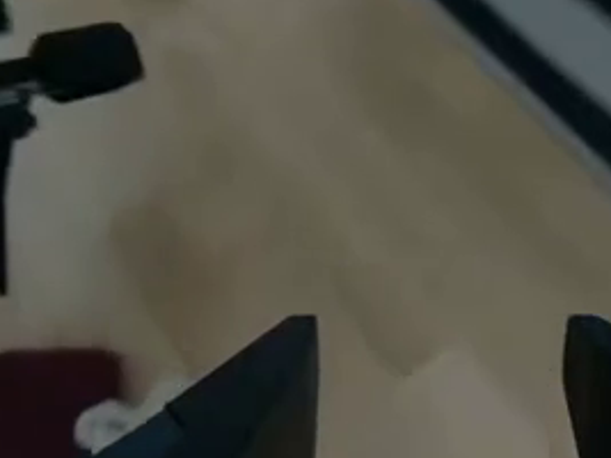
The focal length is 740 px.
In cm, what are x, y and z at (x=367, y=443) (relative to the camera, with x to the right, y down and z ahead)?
(3.2, 11.0, 38.2)

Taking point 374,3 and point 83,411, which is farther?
point 374,3

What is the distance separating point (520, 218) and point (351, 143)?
4.51 inches

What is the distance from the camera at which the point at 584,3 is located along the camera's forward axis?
31.2 centimetres

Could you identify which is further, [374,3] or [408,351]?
[374,3]

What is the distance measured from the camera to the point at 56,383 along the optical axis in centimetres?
39.1

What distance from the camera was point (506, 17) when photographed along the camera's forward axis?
1.279 ft

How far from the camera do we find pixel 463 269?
1.376 ft

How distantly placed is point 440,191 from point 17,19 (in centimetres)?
32.2

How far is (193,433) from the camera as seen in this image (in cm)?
7.0

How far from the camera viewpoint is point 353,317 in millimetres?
413

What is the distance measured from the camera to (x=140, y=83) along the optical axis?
49.8 cm

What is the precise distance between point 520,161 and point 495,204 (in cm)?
3.6

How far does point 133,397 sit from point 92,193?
132 millimetres

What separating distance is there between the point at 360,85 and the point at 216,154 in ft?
0.340

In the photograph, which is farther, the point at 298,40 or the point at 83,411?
the point at 298,40

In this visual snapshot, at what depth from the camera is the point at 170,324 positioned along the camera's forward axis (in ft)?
1.382

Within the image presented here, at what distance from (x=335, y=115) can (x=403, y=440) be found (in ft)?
0.677

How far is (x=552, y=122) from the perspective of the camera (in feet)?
1.444

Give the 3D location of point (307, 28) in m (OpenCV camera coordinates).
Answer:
(0.002, -0.137, 0.508)

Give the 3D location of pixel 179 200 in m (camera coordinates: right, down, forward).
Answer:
(-0.075, -0.017, 0.456)
